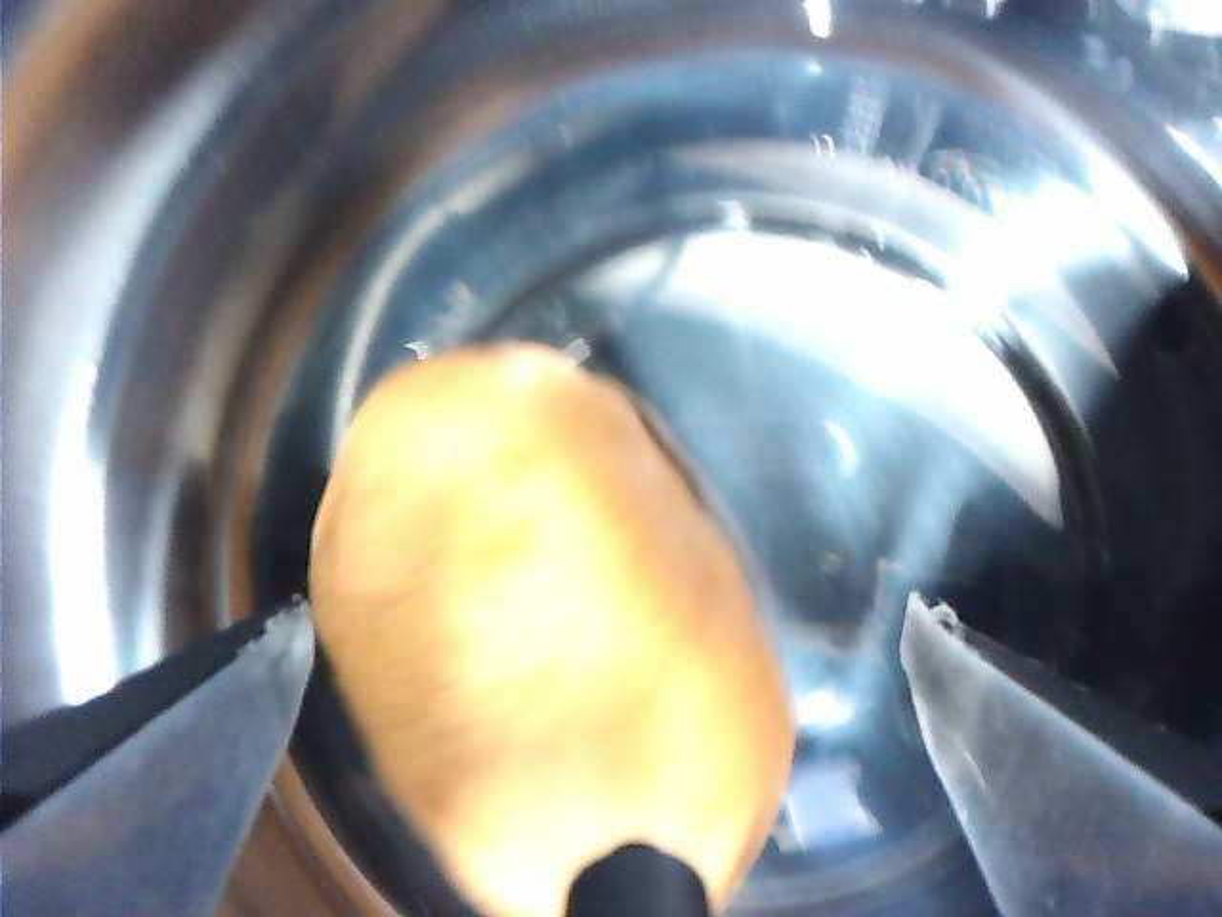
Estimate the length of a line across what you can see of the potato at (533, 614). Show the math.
Real size ≈ 6.4 cm
Endpoints: (419, 362), (635, 839)
Apparent size = sqrt((635 - 419)^2 + (839 - 362)^2) = 524 px
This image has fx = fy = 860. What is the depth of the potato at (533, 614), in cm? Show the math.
Distance from the camera = focal length * real size / apparent size = 860 * 6.4 / 524 = 10.5 cm
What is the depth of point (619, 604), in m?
0.10
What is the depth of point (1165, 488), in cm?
16.3
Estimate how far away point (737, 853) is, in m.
0.10
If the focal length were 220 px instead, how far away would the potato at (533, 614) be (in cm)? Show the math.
Distance from the camera = focal length * real size / apparent size = 220 * 6.4 / 524 = 2.7 cm
